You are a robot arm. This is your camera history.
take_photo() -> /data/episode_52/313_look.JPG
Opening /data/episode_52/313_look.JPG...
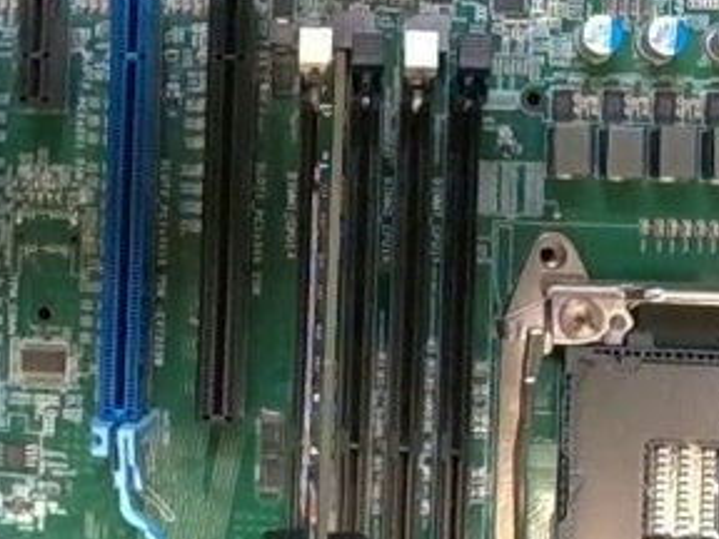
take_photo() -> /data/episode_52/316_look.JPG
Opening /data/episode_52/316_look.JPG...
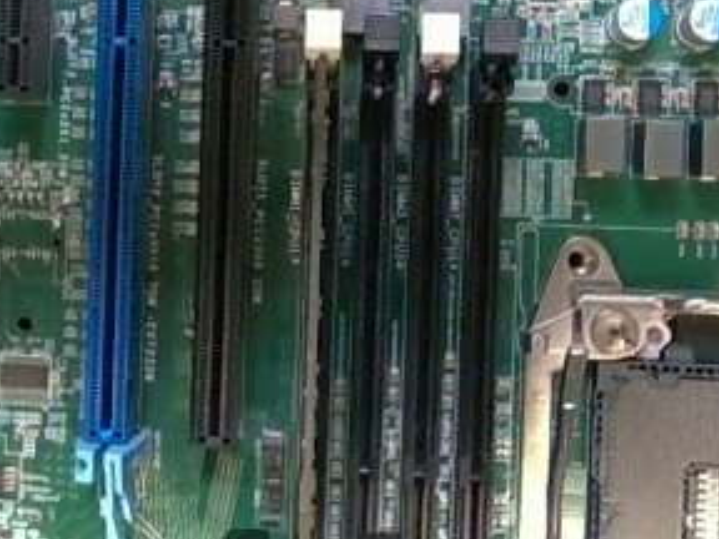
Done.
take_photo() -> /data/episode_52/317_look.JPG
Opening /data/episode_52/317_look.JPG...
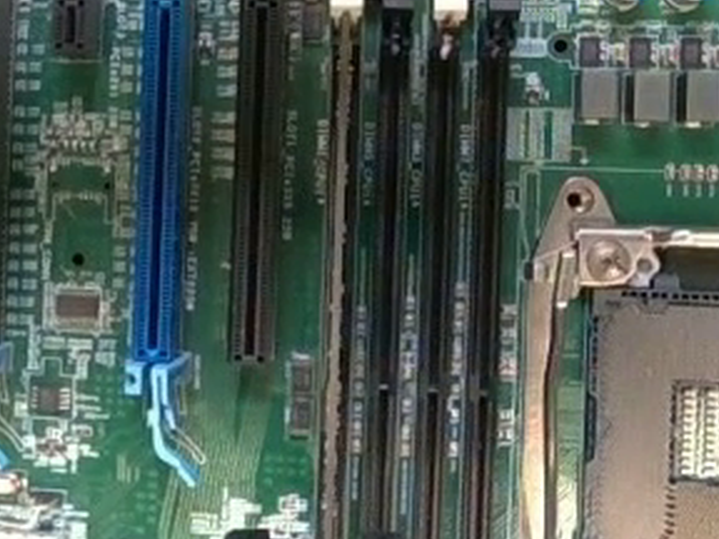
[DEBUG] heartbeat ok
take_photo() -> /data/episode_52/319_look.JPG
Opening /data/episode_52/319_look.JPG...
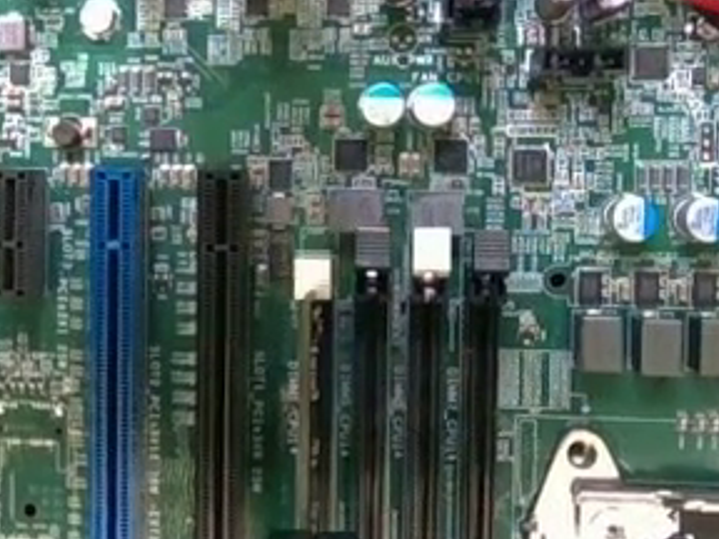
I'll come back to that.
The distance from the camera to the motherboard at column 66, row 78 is 0.189 m.
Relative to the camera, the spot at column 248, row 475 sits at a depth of 0.195 m.
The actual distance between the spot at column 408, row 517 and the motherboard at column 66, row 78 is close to 0.108 m.
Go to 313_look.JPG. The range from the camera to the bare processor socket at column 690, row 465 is 0.213 m.
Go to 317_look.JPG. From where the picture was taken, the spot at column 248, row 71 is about 0.204 m away.
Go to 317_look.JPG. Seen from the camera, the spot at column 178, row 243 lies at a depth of 0.209 m.
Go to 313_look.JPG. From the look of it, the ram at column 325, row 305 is 0.208 m from the camera.
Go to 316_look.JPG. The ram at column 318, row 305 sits 0.189 m from the camera.
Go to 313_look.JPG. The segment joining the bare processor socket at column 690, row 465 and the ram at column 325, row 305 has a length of 0.081 m.
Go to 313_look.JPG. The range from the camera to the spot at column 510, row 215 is 0.210 m.
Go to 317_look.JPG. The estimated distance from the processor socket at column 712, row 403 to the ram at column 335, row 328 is 0.079 m.
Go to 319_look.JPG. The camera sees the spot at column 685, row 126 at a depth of 0.189 m.
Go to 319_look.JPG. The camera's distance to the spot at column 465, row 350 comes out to 0.190 m.
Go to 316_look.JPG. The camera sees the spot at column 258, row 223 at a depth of 0.190 m.
